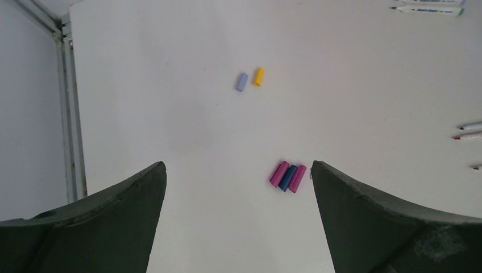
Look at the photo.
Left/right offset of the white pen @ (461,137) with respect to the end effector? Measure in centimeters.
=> 32.6 centimeters right
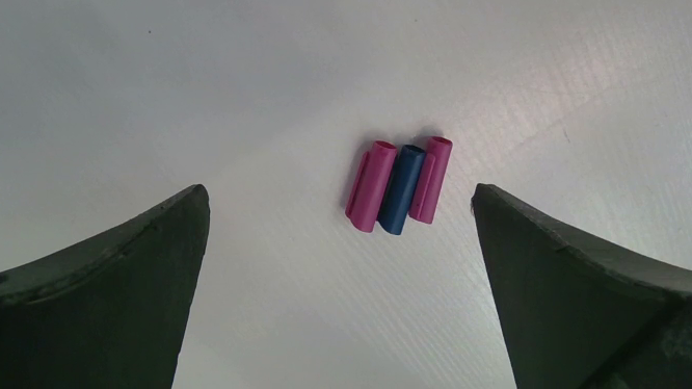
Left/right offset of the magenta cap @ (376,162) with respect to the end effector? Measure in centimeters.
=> 1.5 centimeters right
